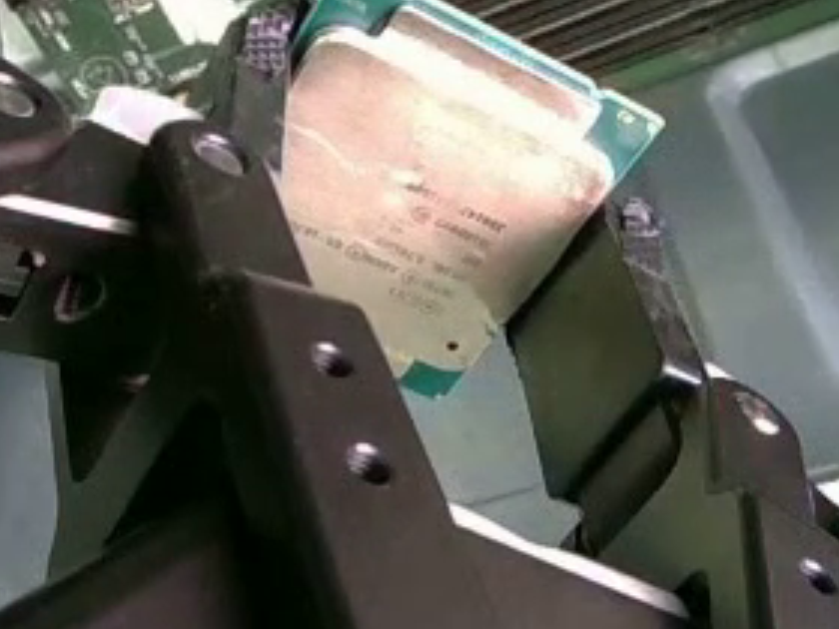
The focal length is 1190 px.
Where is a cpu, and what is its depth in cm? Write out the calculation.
Location: (450, 211)
Endpoints: (288, 89), (553, 265)
Size in pixels = √((553 − 288)² + (265 − 89)²) = 318 px
Actual size ≈ 4.2 cm
Distance = focal length × actual size ÷ size in pixels = 1190 × 4.2 ÷ 318 = 15.7 cm
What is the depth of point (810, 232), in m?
0.256
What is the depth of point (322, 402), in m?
0.086
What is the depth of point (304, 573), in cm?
7.2
